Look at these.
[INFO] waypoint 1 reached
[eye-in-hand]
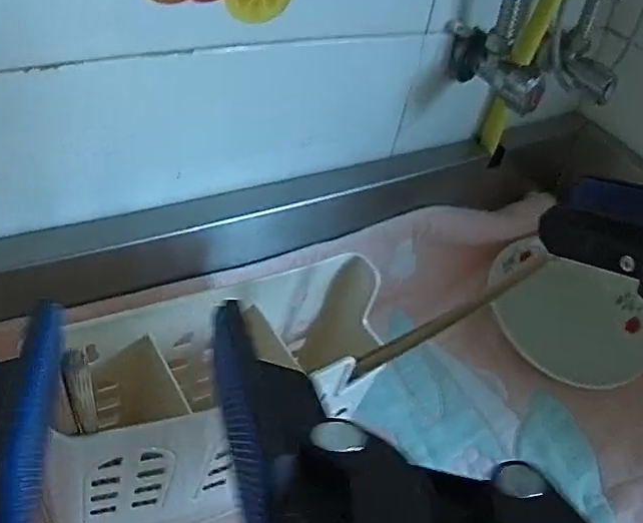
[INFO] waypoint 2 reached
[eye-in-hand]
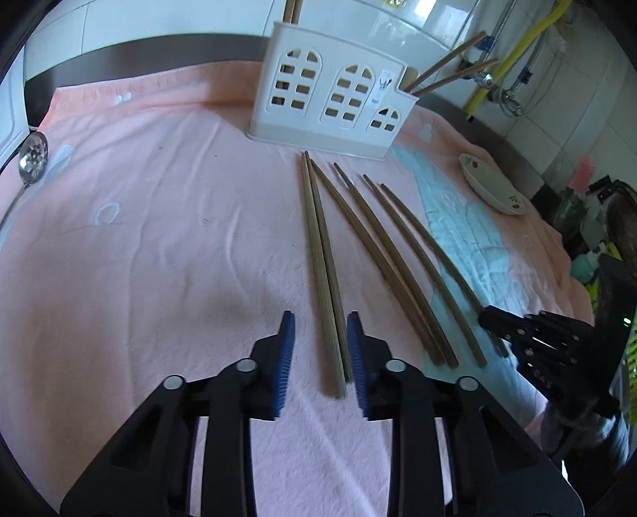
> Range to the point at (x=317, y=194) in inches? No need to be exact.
9 inches
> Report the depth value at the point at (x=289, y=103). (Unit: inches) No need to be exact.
9 inches
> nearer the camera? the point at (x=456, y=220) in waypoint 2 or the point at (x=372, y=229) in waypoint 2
The point at (x=372, y=229) in waypoint 2
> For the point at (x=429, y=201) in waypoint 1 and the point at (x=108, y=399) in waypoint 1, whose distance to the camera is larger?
The point at (x=429, y=201) in waypoint 1
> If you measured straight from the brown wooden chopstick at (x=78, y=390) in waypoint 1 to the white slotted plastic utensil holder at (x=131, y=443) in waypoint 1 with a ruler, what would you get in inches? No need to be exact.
2 inches
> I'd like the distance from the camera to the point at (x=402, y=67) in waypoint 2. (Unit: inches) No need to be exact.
8 inches
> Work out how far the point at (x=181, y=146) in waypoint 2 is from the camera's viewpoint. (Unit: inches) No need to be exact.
8 inches
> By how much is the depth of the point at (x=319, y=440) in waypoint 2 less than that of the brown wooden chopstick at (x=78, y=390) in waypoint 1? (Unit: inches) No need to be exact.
6 inches
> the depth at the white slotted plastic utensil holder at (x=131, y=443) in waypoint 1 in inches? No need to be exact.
10 inches
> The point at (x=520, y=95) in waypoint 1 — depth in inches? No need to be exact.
17 inches
